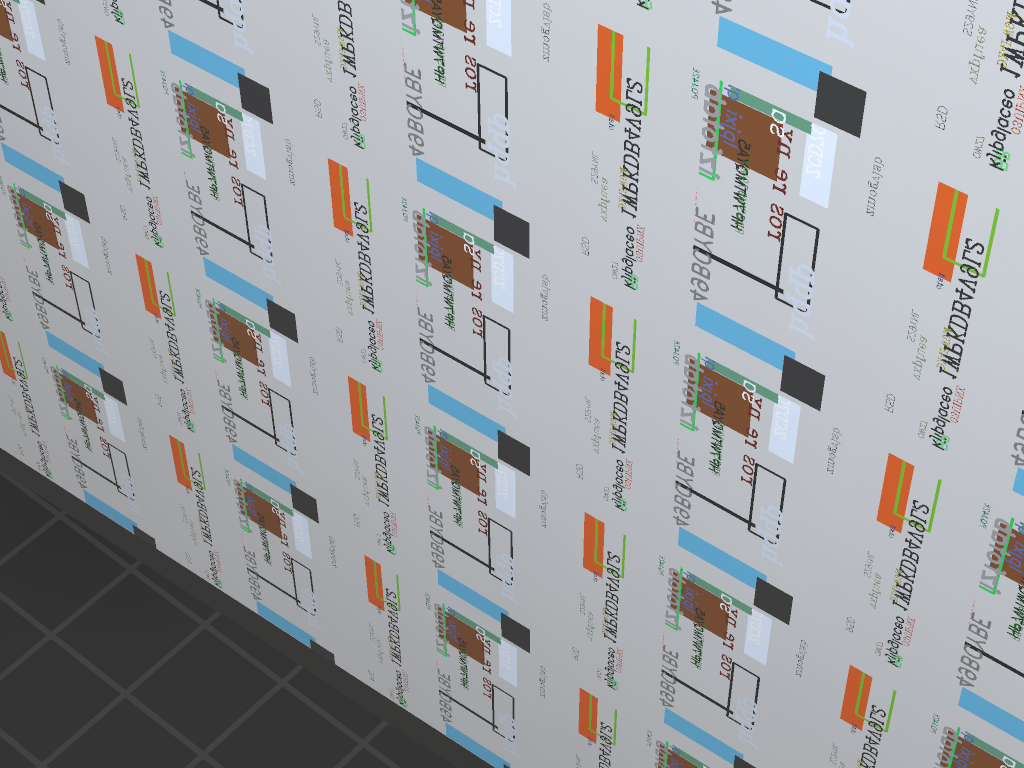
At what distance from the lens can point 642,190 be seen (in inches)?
12.50

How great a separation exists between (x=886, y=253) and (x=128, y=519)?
0.834 feet

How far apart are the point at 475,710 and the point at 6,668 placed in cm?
23.3

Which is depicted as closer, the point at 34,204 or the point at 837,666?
the point at 837,666

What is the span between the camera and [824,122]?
0.286 meters

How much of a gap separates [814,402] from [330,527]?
0.147 meters

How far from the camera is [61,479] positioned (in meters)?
0.513

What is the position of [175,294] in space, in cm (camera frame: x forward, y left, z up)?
(42.4, 6.4, 1.7)

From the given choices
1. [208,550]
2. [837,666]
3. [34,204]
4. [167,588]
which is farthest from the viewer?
[167,588]

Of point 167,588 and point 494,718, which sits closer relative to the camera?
point 494,718

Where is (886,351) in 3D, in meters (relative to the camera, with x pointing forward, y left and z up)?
(0.306, -0.052, 0.004)

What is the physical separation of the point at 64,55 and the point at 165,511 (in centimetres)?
12.7

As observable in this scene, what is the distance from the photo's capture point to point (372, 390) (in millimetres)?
400

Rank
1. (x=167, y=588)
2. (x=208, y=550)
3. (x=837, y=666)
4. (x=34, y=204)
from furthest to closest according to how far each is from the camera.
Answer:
1. (x=167, y=588)
2. (x=208, y=550)
3. (x=34, y=204)
4. (x=837, y=666)

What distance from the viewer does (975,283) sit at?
28.7 cm

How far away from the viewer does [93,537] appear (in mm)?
672

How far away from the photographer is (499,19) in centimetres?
31.4

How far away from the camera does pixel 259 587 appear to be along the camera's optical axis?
0.481m

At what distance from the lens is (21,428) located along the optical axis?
509mm

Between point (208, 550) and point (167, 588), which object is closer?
point (208, 550)

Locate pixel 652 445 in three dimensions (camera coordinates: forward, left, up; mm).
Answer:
(355, -23, -10)

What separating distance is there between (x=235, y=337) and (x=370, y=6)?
105 mm

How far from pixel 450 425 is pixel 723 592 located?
58mm
